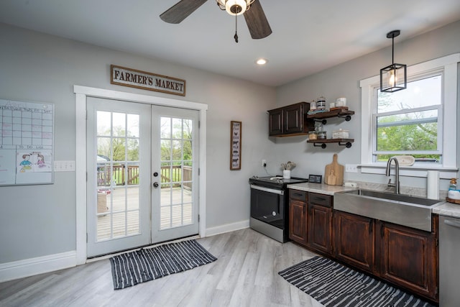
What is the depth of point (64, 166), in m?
2.551
